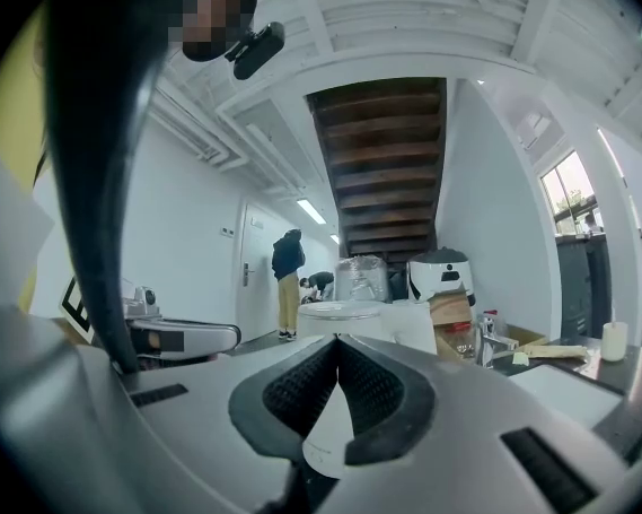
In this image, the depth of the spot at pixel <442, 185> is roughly 168.1 cm.
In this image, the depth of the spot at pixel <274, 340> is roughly 251.1 cm.
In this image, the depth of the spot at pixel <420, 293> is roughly 128.7 cm.
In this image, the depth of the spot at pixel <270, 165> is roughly 205.5 cm.
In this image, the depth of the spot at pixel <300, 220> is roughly 390.9 cm.
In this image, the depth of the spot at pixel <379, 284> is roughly 148.7 cm.
